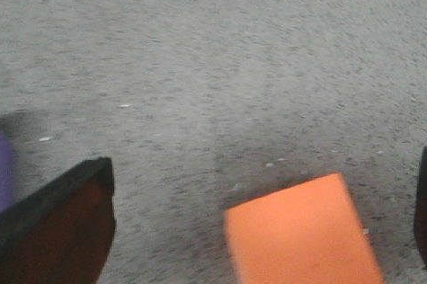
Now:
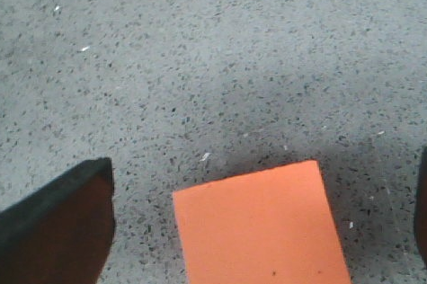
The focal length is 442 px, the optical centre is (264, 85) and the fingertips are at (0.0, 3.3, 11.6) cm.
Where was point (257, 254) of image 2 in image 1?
[300, 251]
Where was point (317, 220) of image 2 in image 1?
[346, 219]
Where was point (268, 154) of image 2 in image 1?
[290, 178]
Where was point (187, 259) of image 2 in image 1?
[241, 261]
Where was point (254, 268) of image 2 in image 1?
[299, 262]
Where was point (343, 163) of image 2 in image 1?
[353, 180]
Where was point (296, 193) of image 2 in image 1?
[326, 199]
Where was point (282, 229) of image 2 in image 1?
[319, 229]
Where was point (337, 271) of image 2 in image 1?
[367, 259]
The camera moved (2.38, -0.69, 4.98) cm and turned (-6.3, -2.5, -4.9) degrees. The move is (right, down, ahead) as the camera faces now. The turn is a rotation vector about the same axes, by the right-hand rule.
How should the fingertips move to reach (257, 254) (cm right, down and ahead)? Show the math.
In image 1: (300, 251)
Lens distortion: small
With the camera's turn undone = (300, 251) rotated by (6.3, 2.5, 4.9) degrees = (306, 201)
Parallax in y = 201 - 254 = -53 px
Pixels from centre = 201 - 85 = 116 px
Depth = (focal length * move down - pixels from centre * move ahead) / parallax = (442 * (-0.69) - 116 * 4.98) / (-53) = (-304.98 - 577.68) / (-53) = -882.66 / (-53) = 16.7 cm
Right of the camera = (x - centre x) * depth / focal length = (257 - 264) * 16.7 / 442 = -0.3 cm
Down from the camera = (y - centre y) * depth / focal length = (254 - 85) * 16.7 / 442 = 6.4 cm
From the fingertips = (right, down, depth) - fingertips = (-0.3, 6.4, 16.7) - (0.0, 3.3, 11.6) = (-0.3, 3.1, 5.1) cm
Would closing now pinch that exact spot? no
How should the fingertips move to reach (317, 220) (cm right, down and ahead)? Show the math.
In image 1: (346, 219)
Lens distortion: small
With the camera's turn undone = (346, 219) rotated by (6.3, 2.5, 4.9) degrees = (354, 176)
Parallax in y = 176 - 220 = -44 px
Pixels from centre = 176 - 85 = 91 px
Depth = (focal length * move down - pixels from centre * move ahead) / parallax = (442 * (-0.69) - 91 * 4.98) / (-44) = (-304.98 - 453.18) / (-44) = -758.16 / (-44) = 17.2 cm
Right of the camera = (x - centre x) * depth / focal length = (317 - 264) * 17.2 / 442 = 2.1 cm
Down from the camera = (y - centre y) * depth / focal length = (220 - 85) * 17.2 / 442 = 5.3 cm
From the fingertips = (right, down, depth) - fingertips = (2.1, 5.3, 17.2) - (0.0, 3.3, 11.6) = (2.1, 2.0, 5.6) cm
Would closing now pinch that exact spot? no
